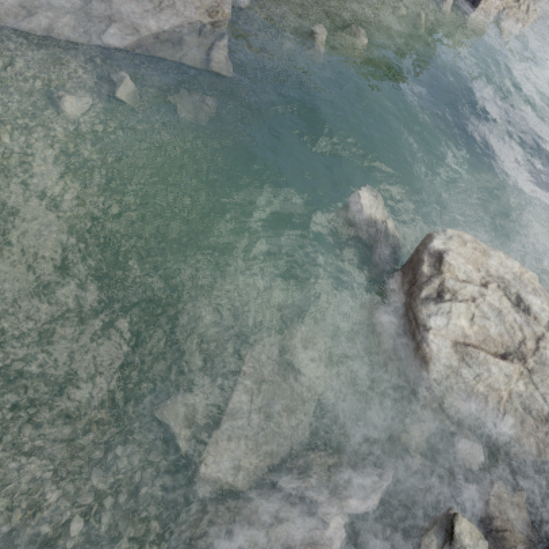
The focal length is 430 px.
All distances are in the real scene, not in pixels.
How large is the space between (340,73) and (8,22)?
11.9 metres

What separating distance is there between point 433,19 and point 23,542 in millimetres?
27096

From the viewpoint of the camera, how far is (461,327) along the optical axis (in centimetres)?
1095

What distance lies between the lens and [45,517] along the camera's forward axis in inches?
348

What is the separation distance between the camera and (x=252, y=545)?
8753 mm

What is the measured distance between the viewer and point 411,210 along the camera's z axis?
16.1 metres

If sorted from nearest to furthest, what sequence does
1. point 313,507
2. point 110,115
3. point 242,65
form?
point 313,507, point 110,115, point 242,65

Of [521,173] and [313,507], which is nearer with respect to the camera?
[313,507]

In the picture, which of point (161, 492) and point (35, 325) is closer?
point (161, 492)

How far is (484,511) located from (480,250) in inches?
242

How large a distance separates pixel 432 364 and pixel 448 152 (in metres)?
11.7

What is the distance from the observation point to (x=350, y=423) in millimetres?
11408

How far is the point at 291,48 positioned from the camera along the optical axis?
17.1 metres

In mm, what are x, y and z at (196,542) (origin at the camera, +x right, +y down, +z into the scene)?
(-1380, 4928, 8996)

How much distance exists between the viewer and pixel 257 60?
1612 cm

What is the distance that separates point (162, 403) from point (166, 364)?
0.93 m

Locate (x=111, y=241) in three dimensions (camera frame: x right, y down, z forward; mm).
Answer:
(-4162, -944, 11678)

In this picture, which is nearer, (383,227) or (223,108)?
(383,227)

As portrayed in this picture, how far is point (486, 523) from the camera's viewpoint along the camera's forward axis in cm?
981

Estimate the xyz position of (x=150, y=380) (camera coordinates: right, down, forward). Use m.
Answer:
(-2.74, 2.32, 10.54)

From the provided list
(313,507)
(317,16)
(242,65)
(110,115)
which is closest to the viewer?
(313,507)

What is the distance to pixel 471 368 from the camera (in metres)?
11.0

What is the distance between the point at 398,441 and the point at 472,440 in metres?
1.95
